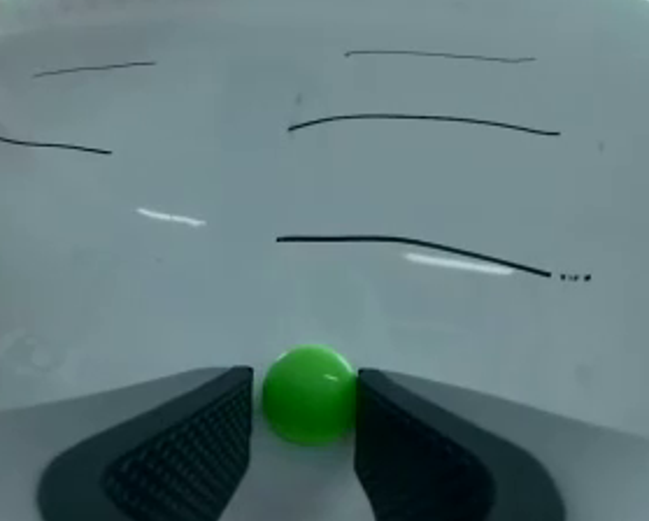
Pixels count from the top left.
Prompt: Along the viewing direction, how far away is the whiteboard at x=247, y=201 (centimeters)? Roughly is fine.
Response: 13

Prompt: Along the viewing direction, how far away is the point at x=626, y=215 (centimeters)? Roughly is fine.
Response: 11

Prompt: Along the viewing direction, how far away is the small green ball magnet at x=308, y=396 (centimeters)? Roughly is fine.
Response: 10

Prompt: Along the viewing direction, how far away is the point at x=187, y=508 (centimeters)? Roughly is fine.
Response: 7

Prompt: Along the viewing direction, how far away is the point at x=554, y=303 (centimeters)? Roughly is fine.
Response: 11

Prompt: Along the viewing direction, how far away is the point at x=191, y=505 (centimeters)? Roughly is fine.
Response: 8

